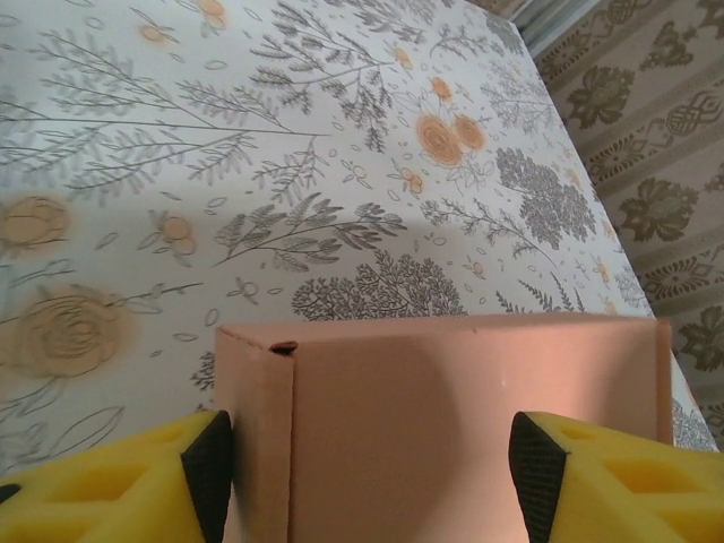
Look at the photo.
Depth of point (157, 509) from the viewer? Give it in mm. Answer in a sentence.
The depth is 63 millimeters.
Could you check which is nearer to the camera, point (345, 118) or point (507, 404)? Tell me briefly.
Should be point (507, 404).
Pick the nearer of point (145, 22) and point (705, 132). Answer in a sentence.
It's point (145, 22).
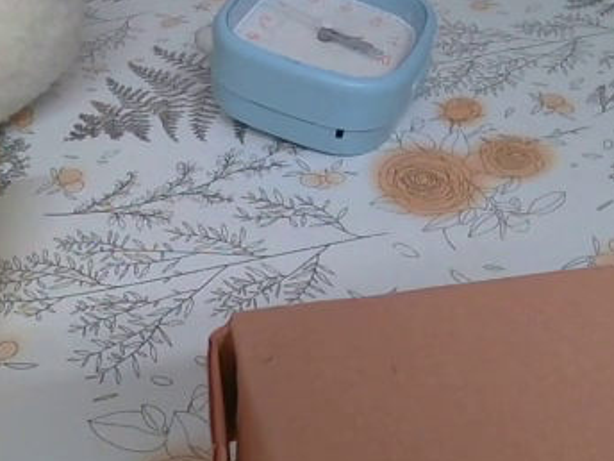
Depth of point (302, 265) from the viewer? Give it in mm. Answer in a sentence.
The depth is 264 millimeters.
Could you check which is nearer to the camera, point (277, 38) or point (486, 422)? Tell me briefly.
Should be point (486, 422).
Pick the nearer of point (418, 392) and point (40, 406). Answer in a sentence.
It's point (418, 392).
